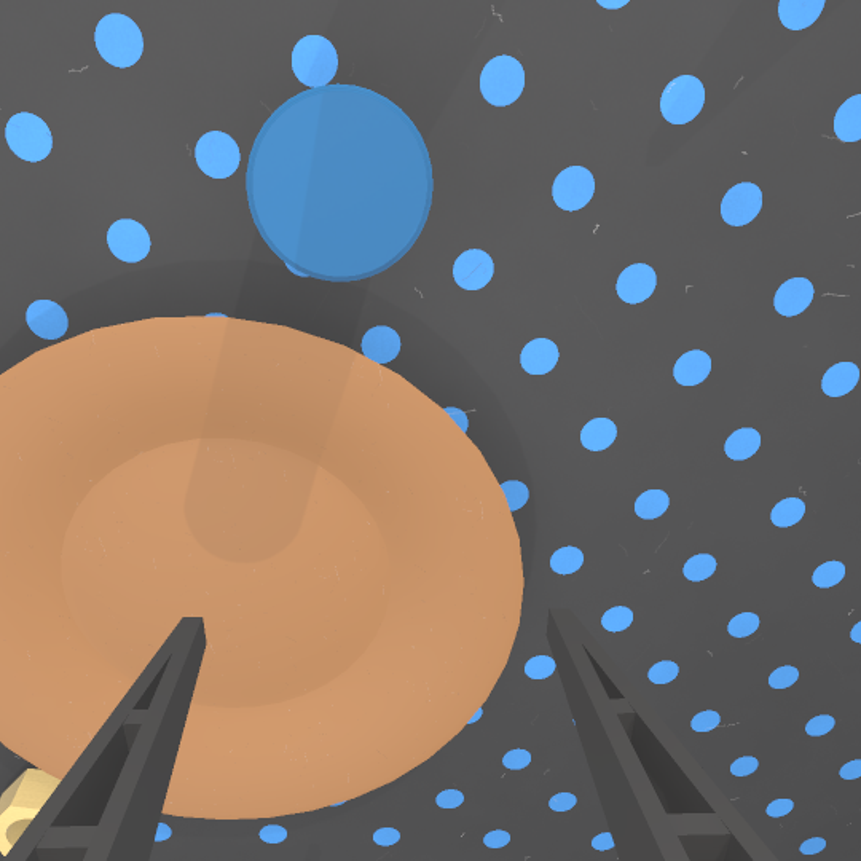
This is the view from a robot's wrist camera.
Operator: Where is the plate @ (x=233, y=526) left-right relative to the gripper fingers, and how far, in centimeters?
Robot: 4.6 cm left
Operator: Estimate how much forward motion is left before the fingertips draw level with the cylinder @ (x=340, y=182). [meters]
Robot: 0.036 m
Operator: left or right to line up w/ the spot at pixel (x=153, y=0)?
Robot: left
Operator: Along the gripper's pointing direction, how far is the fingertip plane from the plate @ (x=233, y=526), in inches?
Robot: 4.0 in
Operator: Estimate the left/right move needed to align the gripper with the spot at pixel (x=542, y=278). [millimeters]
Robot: 51 mm right
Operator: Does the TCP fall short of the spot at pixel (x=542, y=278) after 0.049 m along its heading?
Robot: yes
